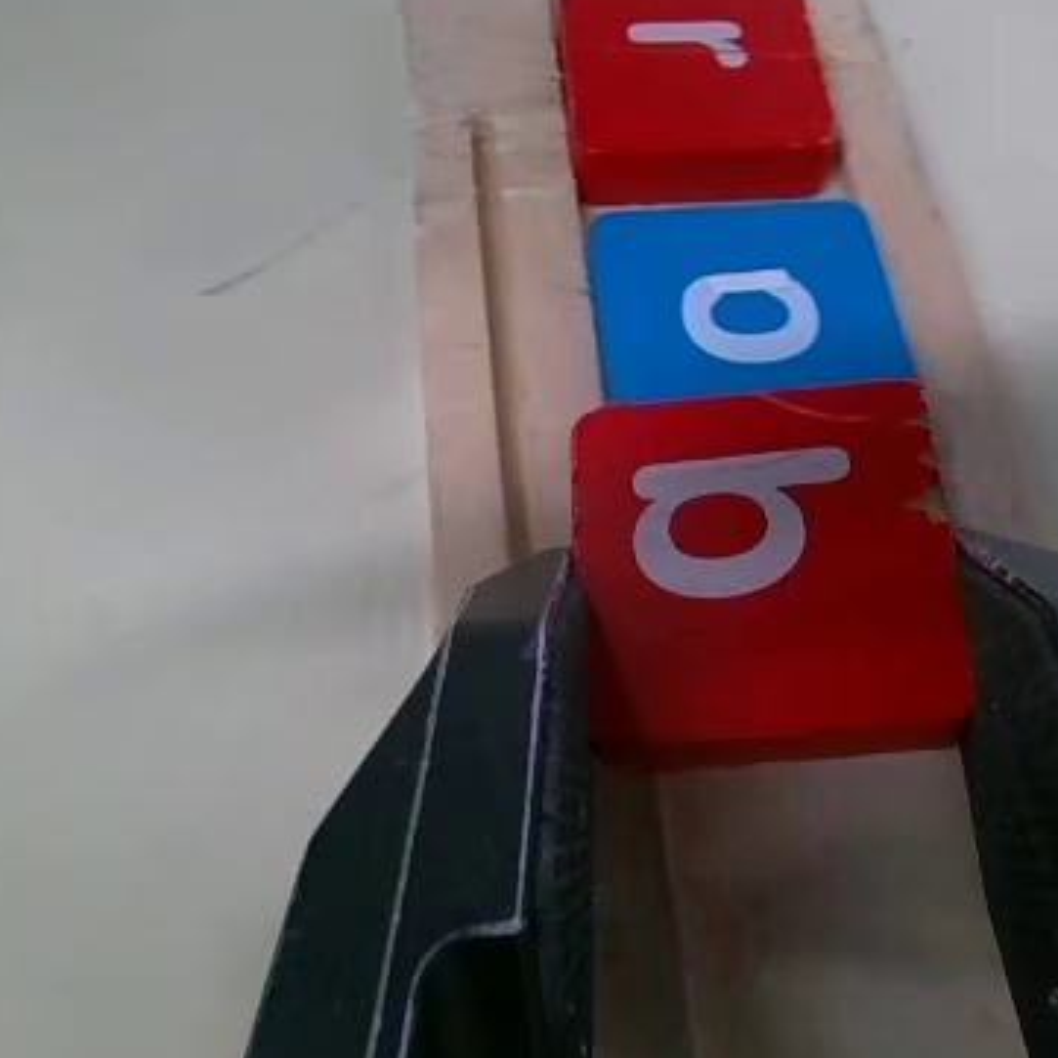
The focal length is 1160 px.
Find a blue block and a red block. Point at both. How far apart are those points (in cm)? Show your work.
Blue block: pixel (737, 297), depth ≈ 12.4 cm
Red block: pixel (698, 104), depth ≈ 13.8 cm
Difference across the image ≈ 2.6 cm
Depth difference = 13.8 - 12.4 = 1.4 cm
Straight-line distance = √(difference across the image² + depth difference²) = √(2.6² + 1.4²) = 3.0 cm
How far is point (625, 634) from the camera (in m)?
0.10
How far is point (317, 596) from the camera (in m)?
0.11
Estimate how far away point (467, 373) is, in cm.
12.2
